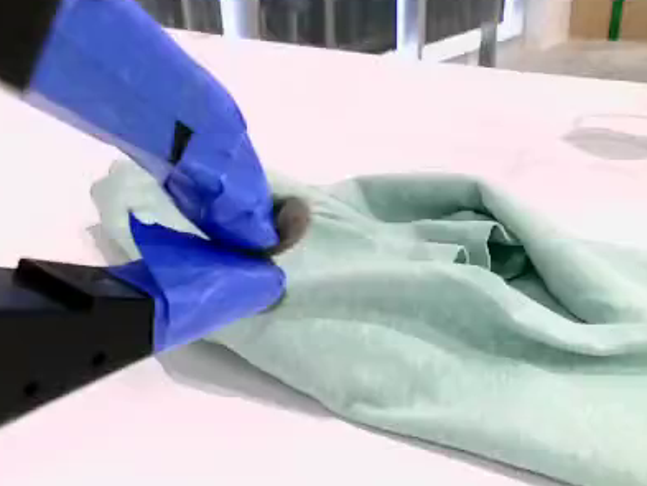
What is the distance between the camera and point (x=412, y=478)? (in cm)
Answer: approx. 15.2 cm
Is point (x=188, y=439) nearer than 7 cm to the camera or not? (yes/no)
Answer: no
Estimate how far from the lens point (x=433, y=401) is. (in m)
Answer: approx. 0.166 m
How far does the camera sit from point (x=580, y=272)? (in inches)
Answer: approx. 8.0 in
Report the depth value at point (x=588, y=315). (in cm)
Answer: approx. 19.8 cm
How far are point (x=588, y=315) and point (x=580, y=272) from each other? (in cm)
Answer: approx. 1.4 cm
